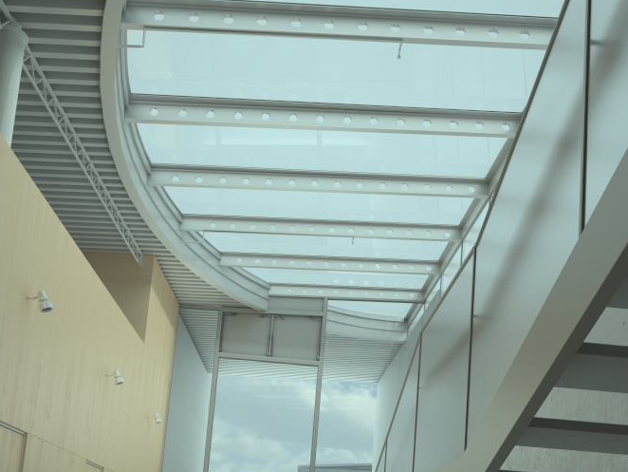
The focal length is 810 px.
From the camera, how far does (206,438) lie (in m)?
14.8

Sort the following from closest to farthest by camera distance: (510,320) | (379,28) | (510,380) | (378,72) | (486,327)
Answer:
1. (510,380)
2. (510,320)
3. (486,327)
4. (379,28)
5. (378,72)

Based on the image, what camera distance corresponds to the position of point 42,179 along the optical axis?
10398 mm

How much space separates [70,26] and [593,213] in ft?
19.9

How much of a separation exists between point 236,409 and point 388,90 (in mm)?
7849

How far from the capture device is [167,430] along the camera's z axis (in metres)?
14.8

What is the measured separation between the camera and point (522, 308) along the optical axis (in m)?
2.89

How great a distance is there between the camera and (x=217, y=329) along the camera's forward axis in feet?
51.1

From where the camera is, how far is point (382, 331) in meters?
15.7

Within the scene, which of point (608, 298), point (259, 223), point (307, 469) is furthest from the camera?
point (307, 469)

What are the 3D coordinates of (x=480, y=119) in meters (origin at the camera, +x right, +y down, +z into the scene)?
(1.89, -1.27, 9.62)

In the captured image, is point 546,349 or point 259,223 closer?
point 546,349

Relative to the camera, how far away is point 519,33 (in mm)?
8005

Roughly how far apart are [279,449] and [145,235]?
5054 millimetres

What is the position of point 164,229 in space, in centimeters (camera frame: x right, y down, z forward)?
(-212, -5, 1194)

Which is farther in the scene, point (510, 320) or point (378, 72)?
point (378, 72)

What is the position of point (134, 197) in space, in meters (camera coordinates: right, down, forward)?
(-2.24, -0.44, 10.64)

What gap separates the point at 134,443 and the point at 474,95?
6.89 m

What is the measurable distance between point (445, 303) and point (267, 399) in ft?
36.3

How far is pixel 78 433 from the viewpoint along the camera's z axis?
8.81m

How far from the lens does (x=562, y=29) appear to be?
2.90 meters

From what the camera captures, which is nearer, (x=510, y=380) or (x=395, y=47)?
(x=510, y=380)

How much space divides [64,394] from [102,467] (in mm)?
2230
